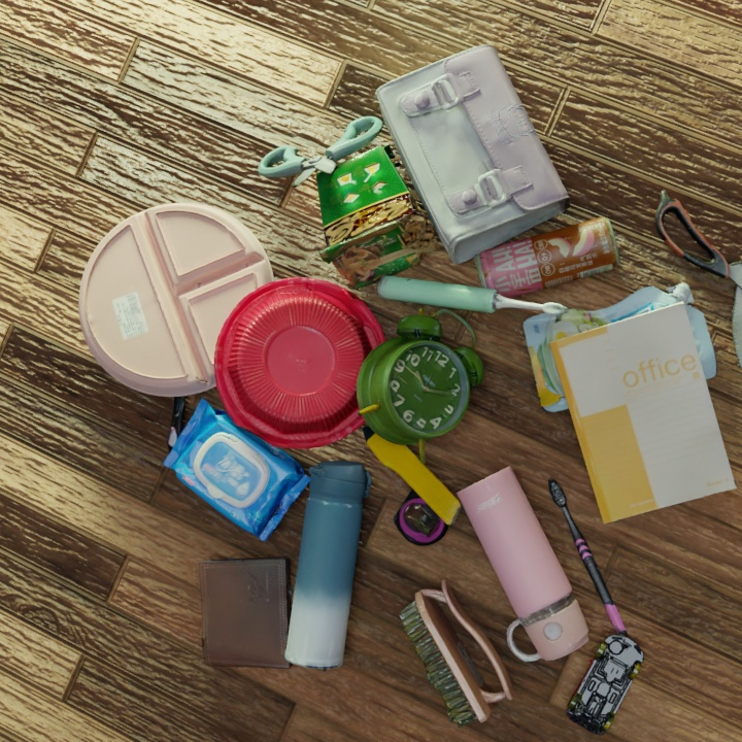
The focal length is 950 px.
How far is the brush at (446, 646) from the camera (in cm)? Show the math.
Edge pixels: (418, 591), (489, 718)
Actual size parallel to the image plane ~ 15.4 cm
Size in the image = sqrt((489 - 418)**2 + (718 - 591)**2) = 145 px
Distance from the camera = focal length * actual size / size in the image = 950 * 15.4 / 145 = 100.9 cm
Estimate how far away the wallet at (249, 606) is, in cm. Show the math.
Edge pixels: (244, 559), (244, 667)
Actual size parallel to the image plane ~ 12.1 cm
Size in the image = 667 - 559 = 108 px
Distance from the camera = focal length * actual size / size in the image = 950 * 12.1 / 108 = 106.4 cm
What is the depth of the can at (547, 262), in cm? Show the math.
Edge pixels: (480, 278), (615, 240)
Actual size parallel to the image plane ~ 15.1 cm
Size in the image = sqrt((615 - 480)**2 + (278 - 240)**2) = 140 px
Distance from the camera = focal length * actual size / size in the image = 950 * 15.1 / 140 = 102.5 cm
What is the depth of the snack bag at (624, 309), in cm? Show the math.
Edge pixels: (531, 364), (707, 326)
Actual size parallel to the image plane ~ 19.2 cm
Size in the image = sqrt((707 - 531)**2 + (364 - 326)**2) = 180 px
Distance from the camera = focal length * actual size / size in the image = 950 * 19.2 / 180 = 101.3 cm
